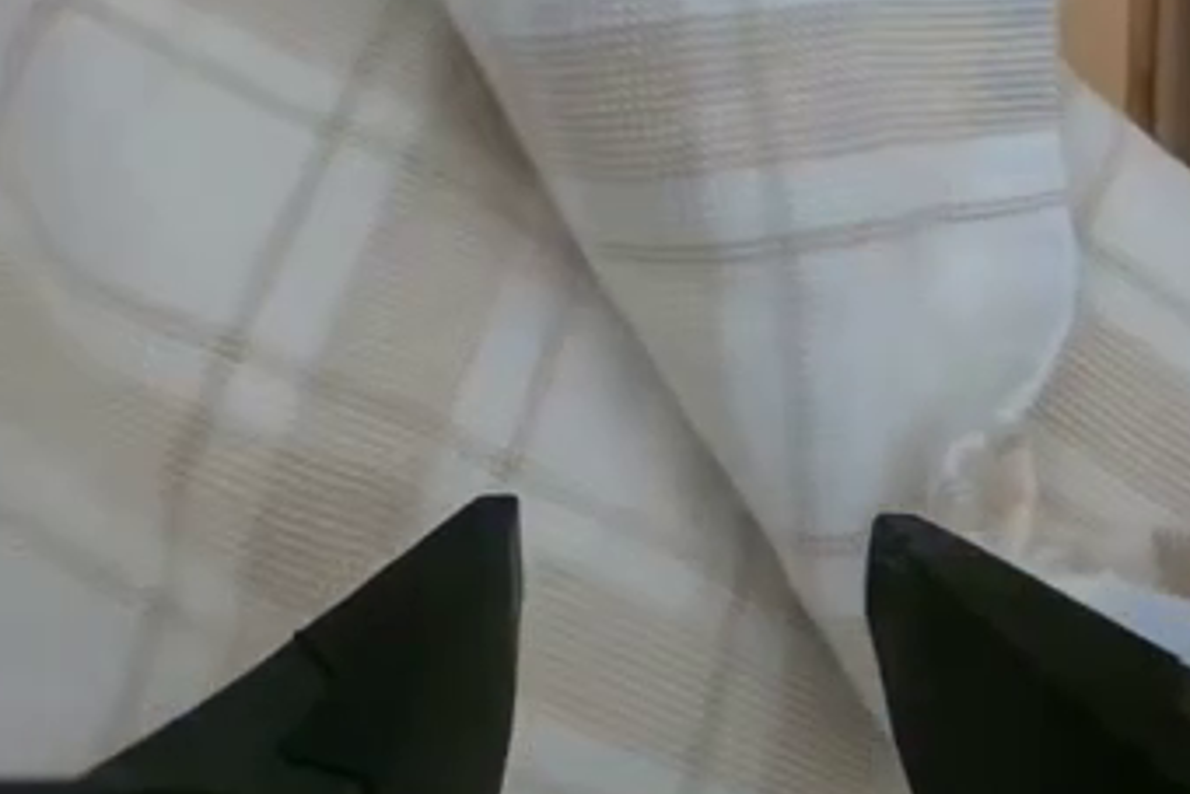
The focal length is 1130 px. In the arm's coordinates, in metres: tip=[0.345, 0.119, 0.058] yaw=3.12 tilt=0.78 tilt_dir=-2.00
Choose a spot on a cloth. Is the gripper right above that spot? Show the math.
Cloth: at (439, 127)
Where the gripper would land: (505, 618)
Error right in the picture ~ -0.015 m
Error up in the picture ~ 0.076 m
Picture right, in the arm's axes = (cos(yaw), sin(yaw)) = (cos(3.12), sin(3.12)) = (-1.000, 0.022)
Picture up, in the arm's axes = (-sin(yaw), cos(yaw)) = (-0.022, -1.000)
Move = error right * picture right + error up * picture up = -0.015 * (-1.000, 0.022) + 0.076 * (-0.022, -1.000) = (0.013, -0.076) m
Goal = tip + move = (0.345, 0.119) + (0.013, -0.076) = (0.358, 0.043) m
Length of the move = sqrt(0.013**2 + (-0.076)**2) = 0.077 m
Lined up (within 0.02 m)? 0.077 >= 0.02, so no
